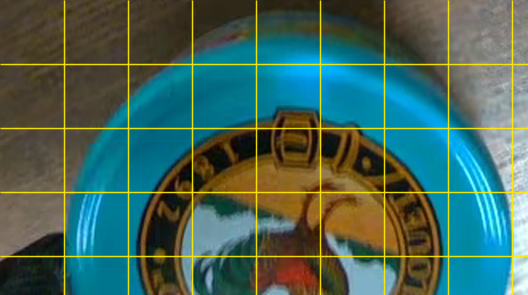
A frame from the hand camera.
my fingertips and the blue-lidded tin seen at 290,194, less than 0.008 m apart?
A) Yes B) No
B
